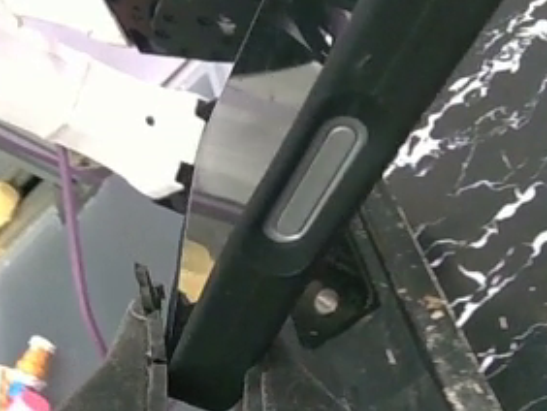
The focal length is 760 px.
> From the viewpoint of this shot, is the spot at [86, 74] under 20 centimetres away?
nope
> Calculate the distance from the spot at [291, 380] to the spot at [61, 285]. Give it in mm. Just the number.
781
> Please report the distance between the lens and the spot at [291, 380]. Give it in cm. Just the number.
10
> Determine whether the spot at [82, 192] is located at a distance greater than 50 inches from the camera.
nope
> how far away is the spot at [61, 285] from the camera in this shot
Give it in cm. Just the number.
84
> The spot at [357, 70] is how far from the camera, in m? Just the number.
0.08
